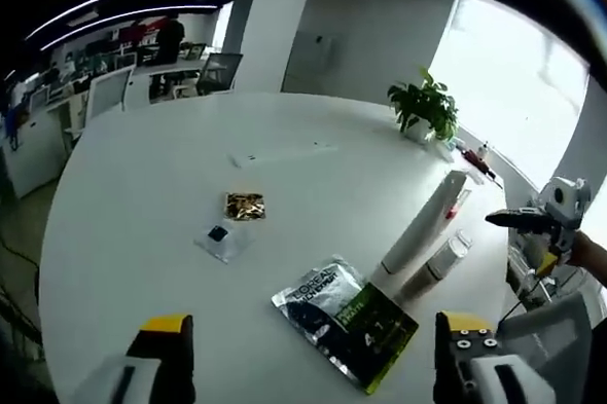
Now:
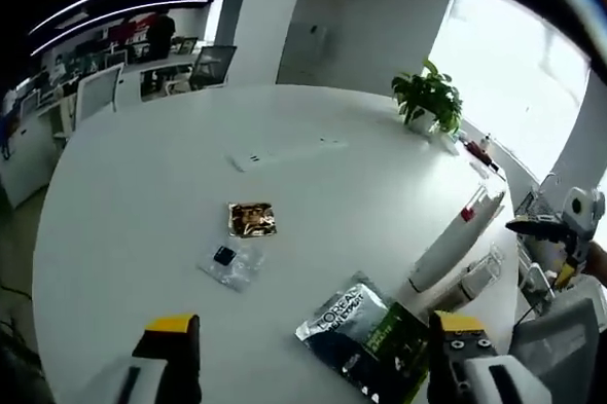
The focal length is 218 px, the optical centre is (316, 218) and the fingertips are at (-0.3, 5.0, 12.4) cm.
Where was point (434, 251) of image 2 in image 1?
[406, 236]
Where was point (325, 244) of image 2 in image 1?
[308, 230]
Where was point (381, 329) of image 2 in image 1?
[352, 305]
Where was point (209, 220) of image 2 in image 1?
[206, 205]
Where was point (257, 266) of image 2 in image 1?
[247, 244]
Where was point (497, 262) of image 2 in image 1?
[463, 243]
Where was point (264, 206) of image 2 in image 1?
[256, 197]
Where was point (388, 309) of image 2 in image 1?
[361, 288]
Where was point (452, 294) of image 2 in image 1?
[421, 275]
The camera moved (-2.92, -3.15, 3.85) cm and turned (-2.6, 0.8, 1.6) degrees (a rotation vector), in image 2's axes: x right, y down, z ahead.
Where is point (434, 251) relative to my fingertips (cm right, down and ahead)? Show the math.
In image 1: (406, 236)
Lens distortion: too large to triangulate
Estimated depth ≈ 21.2 cm
Right of the camera ≈ 12.9 cm
Down from the camera ≈ 3.6 cm
From the fingertips = (right, down, depth) - fingertips = (12.9, 3.6, 21.2) - (-0.3, 5.0, 12.4) = (13.2, -1.4, 8.8) cm
Between the fingers? no
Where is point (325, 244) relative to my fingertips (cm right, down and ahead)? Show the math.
In image 1: (308, 230)
Lens distortion: small
Corrected for the turn = (308, 230) rotated by (2.6, -0.8, -1.6) degrees = (305, 220)
Shift in y = 220 - 244 = -24 px
Pixels from centre = 220 - 218 = 2 px
Depth = (focal length × move down - pixels from centre × move ahead) / shift = (218 × (-3.15) - 2 × 3.85) / (-24) = (-686.7 - 7.7) / (-24) = -694.4 / (-24) = 28.9 cm
Right of the camera = (x - centre x) × depth / focal length = (325 - 316) × 28.9 / 218 = 1.2 cm
Down from the camera = (y - centre y) × depth / focal length = (244 - 218) × 28.9 / 218 = 3.4 cm
From the fingertips = (right, down, depth) - fingertips = (1.2, 3.4, 28.9) - (-0.3, 5.0, 12.4) = (1.5, -1.6, 16.5) cm
Between the fingers? no
